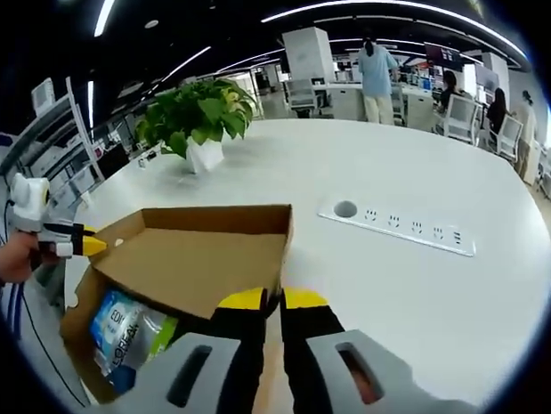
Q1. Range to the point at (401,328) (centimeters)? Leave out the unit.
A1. 13.8

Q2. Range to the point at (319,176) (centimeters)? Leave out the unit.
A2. 39.8

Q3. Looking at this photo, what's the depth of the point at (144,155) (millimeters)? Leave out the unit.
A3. 1144

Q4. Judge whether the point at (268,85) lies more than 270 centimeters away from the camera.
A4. Yes.

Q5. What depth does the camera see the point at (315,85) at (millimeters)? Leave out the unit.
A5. 2716

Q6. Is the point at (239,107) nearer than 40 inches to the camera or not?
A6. Yes.

